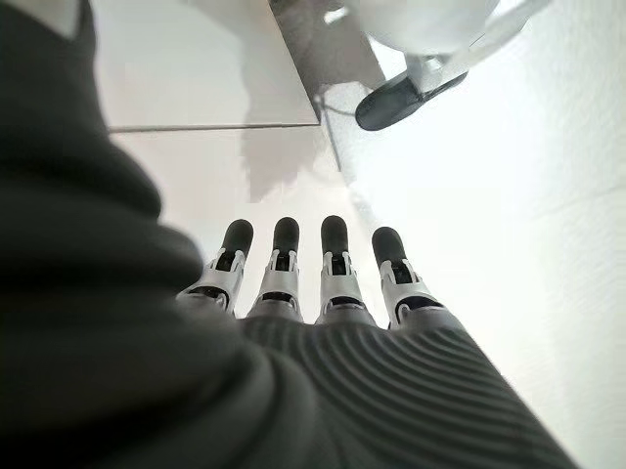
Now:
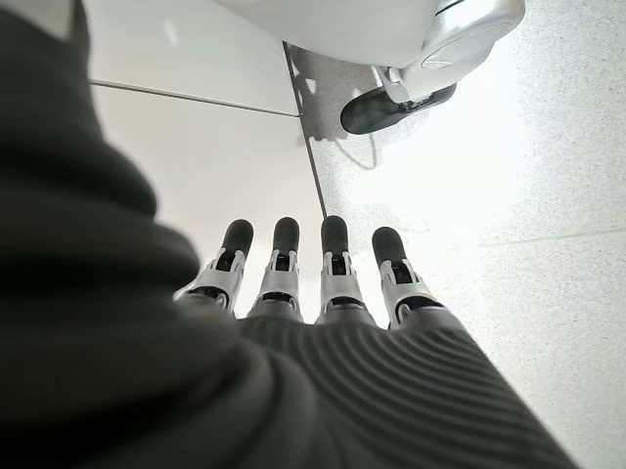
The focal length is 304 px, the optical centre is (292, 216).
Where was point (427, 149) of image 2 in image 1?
[447, 132]
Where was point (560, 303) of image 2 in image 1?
[606, 261]
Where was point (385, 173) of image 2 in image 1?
[407, 163]
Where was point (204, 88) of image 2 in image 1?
[248, 112]
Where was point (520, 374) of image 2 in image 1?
[577, 339]
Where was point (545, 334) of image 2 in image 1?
[596, 295]
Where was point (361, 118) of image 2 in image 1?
[376, 114]
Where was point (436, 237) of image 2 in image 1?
[470, 218]
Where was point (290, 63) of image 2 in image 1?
[297, 73]
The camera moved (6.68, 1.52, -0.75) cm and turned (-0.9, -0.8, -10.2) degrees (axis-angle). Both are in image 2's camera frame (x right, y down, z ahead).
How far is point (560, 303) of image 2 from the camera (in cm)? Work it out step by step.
Match in image 1: (606, 261)
Lens distortion: too large to triangulate
Estimated depth ≈ 56.1 cm
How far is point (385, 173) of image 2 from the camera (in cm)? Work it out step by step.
Match in image 1: (407, 163)
Lens distortion: small
Without the rotation = (407, 163) rotated by (0.9, 0.8, 10.2) degrees = (420, 180)
Parallax in x = 420 − 385 = 35 px
Pixels from centre = 420 − 292 = 128 px
Depth = (focal length × move right − pixels from centre × move ahead) / parallax = (304 × 6.68 − 128 × (-0.75)) / 35 = (2030.72 − (-96)) / 35 = 2126.72 / 35 = 60.8 cm
